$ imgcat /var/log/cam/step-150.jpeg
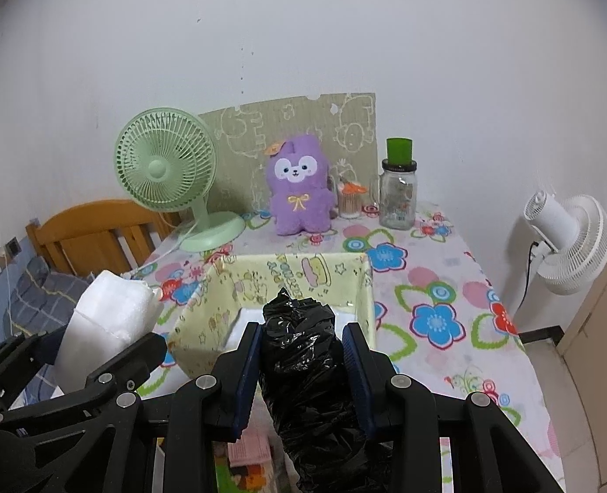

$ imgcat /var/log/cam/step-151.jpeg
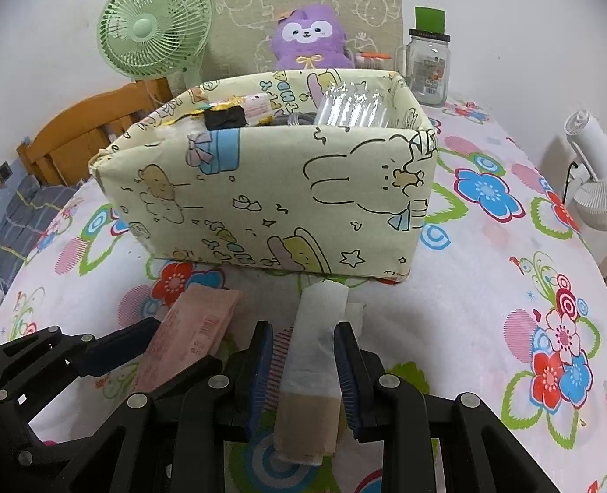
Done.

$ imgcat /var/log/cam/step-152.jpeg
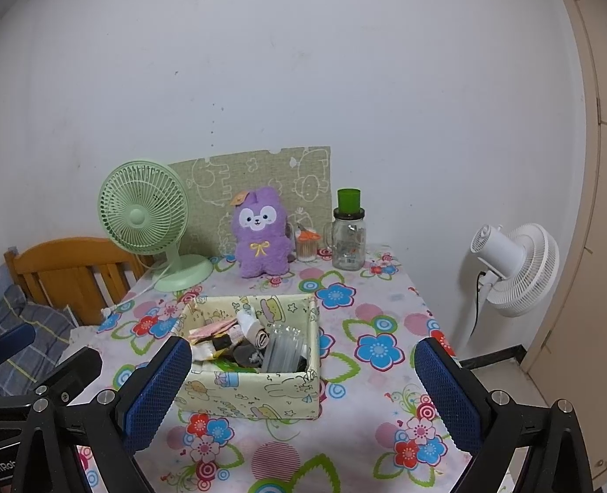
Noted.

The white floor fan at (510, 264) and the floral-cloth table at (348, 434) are 63 cm apart.
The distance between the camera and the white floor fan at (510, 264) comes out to 58 cm.
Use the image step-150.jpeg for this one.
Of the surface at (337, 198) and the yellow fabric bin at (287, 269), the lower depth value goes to the yellow fabric bin at (287, 269).
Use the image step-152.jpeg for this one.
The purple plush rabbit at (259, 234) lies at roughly 62 cm from the camera.
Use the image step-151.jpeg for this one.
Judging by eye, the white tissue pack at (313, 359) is 13 cm from the camera.
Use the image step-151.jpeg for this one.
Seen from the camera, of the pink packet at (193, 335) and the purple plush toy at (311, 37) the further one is the purple plush toy.
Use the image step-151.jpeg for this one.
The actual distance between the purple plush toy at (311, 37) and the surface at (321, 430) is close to 53 cm.
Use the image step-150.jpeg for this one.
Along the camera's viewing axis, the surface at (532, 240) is 65 cm out.
